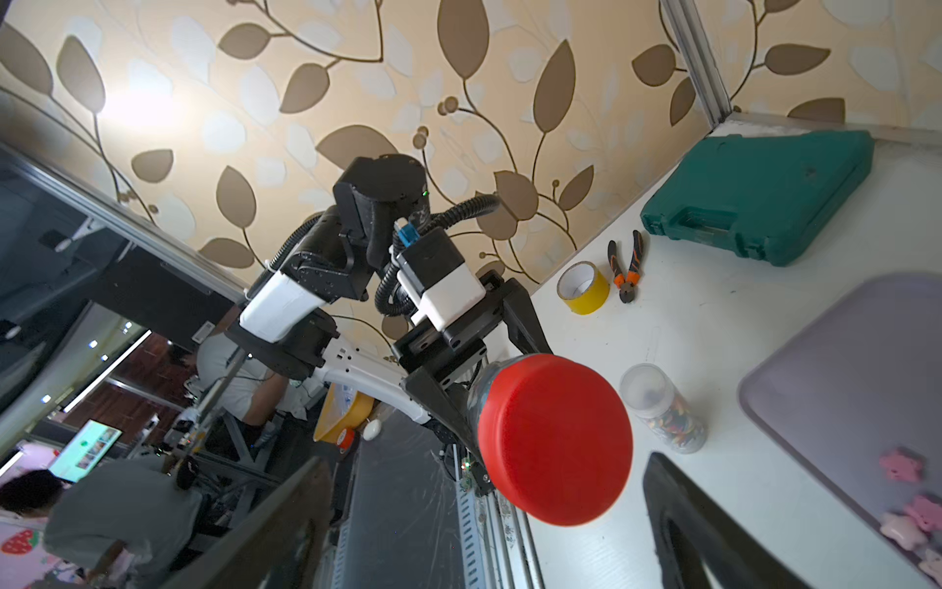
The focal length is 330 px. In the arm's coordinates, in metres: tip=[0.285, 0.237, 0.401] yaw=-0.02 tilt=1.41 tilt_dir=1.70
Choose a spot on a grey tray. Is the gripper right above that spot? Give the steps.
Grey tray: at (842, 395)
Where the gripper would land: below the picture
Error right in the picture: about 0.152 m
Error up in the picture: about 0.159 m
Picture right, in the arm's axes = (cos(yaw), sin(yaw)) = (cos(-0.02), sin(-0.02)) = (1.000, -0.020)
Picture up, in the arm's axes = (-sin(yaw), cos(yaw)) = (0.020, 1.000)
Move = error right * picture right + error up * picture up = 0.152 * (1.000, -0.020) + 0.159 * (0.020, 1.000) = (0.155, 0.156) m
Target = tip + move = (0.285, 0.237) + (0.155, 0.156) = (0.440, 0.393) m
Distance to move = sqrt(0.155^2 + 0.156^2) = 0.220 m
Lined up (within 0.02 m)? 0.220 >= 0.02, so no
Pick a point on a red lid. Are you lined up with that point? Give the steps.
Red lid: at (554, 428)
Where the gripper would land: below the picture
Error right in the picture: about 0.004 m
Error up in the picture: about 0.030 m
Picture right, in the arm's axes = (cos(yaw), sin(yaw)) = (cos(-0.02), sin(-0.02)) = (1.000, -0.020)
Picture up, in the arm's axes = (-sin(yaw), cos(yaw)) = (0.020, 1.000)
Move = error right * picture right + error up * picture up = 0.004 * (1.000, -0.020) + 0.030 * (0.020, 1.000) = (0.005, 0.030) m
Target = tip + move = (0.285, 0.237) + (0.005, 0.030) = (0.290, 0.267) m
Distance to move = sqrt(0.005^2 + 0.030^2) = 0.030 m
Lined up (within 0.02 m)? 0.030 >= 0.02, so no
